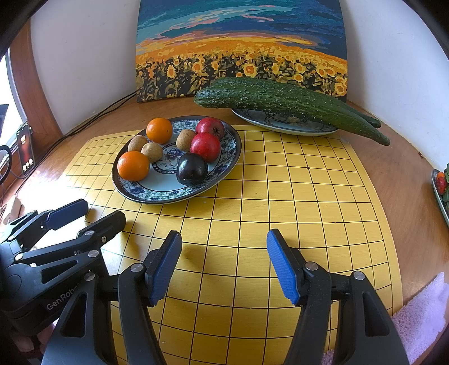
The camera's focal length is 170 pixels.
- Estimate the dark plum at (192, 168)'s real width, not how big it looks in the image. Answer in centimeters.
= 2.7
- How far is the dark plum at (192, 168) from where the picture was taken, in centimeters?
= 14.1
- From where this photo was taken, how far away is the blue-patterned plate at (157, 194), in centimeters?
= 15.1
